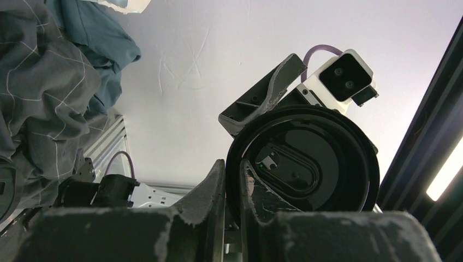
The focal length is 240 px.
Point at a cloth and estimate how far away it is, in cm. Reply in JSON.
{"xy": [50, 80], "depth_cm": 34.9}
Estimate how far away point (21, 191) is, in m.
0.283
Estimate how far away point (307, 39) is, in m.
0.640
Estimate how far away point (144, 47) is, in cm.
65.5
